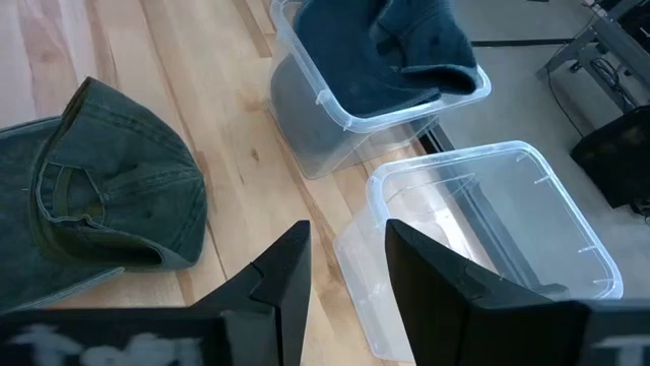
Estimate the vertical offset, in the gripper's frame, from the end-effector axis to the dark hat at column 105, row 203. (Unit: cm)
7.8 cm down
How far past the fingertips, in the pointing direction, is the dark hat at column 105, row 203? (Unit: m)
0.203 m
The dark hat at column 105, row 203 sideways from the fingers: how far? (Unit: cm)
22.9 cm left
